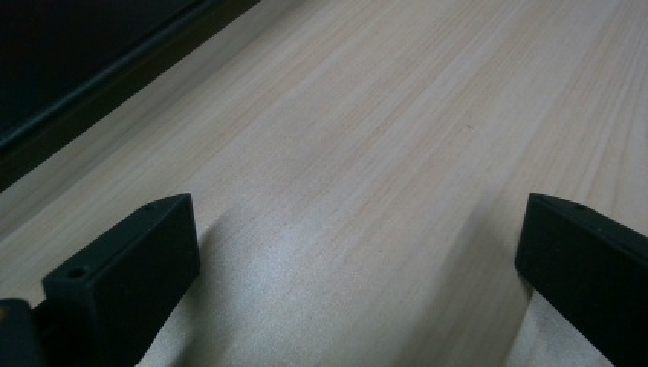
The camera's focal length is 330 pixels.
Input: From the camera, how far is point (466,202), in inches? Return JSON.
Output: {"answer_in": 5.5}
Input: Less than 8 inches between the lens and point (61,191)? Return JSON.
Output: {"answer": true}
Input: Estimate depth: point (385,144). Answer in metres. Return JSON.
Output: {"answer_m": 0.155}
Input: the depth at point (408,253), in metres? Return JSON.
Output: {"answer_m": 0.131}
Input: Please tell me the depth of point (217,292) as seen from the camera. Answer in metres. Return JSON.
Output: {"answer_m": 0.122}
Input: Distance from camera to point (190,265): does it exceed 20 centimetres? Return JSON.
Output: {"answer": false}
